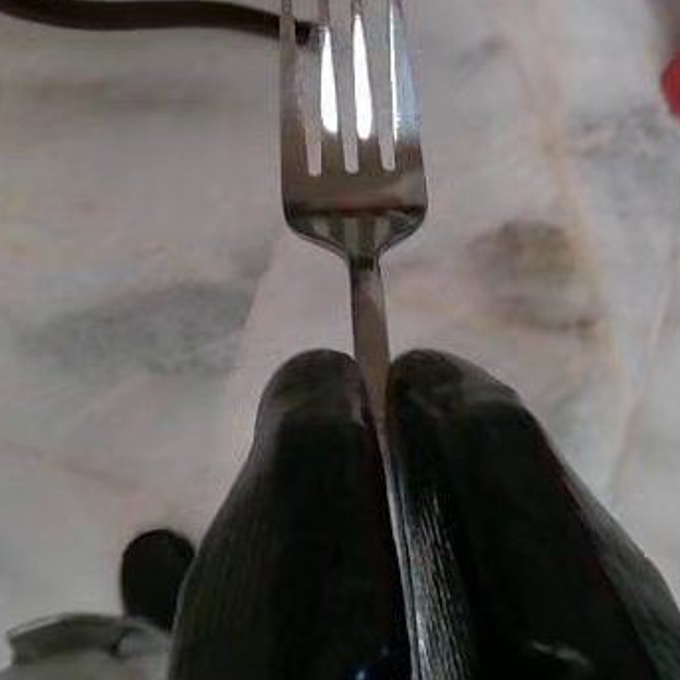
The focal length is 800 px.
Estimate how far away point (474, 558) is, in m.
0.06
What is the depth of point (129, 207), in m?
0.67
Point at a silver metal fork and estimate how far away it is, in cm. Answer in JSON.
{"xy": [353, 201], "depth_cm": 12.4}
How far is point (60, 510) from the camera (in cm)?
62.2
